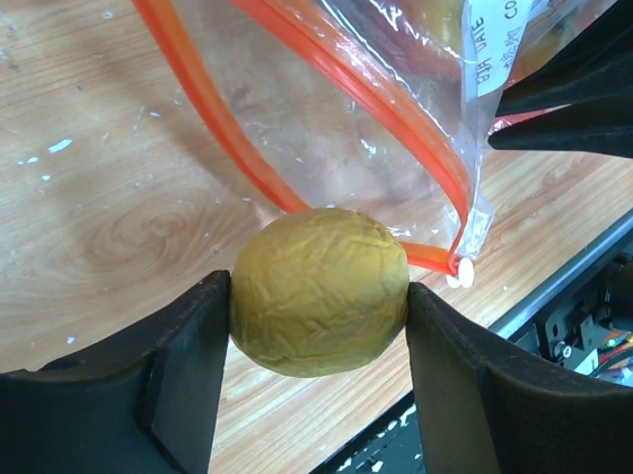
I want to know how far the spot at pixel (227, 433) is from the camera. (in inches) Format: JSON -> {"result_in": 8.8}
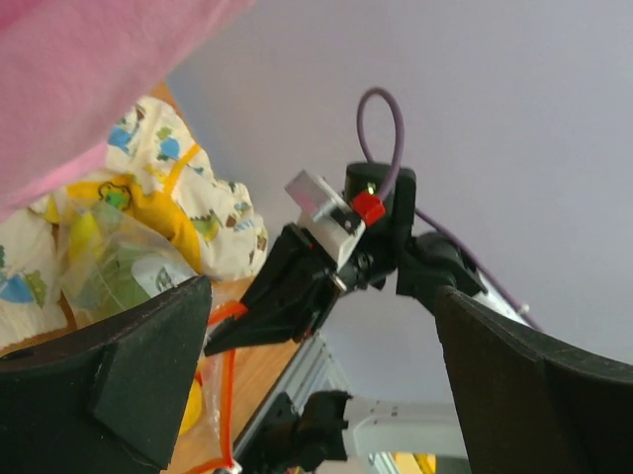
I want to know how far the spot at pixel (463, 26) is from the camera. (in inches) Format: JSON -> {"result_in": 24.7}
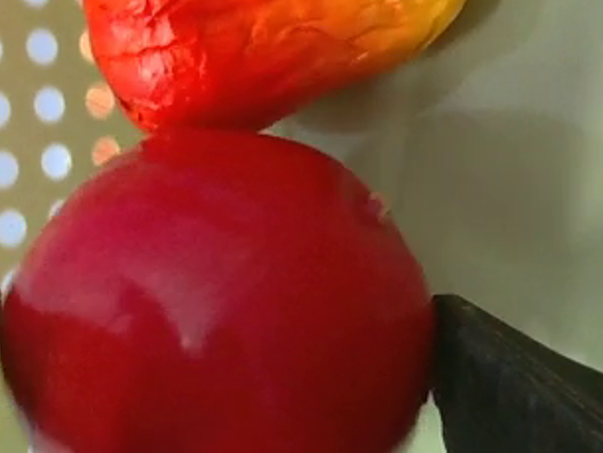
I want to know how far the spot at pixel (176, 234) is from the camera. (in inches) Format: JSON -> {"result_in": 4.5}
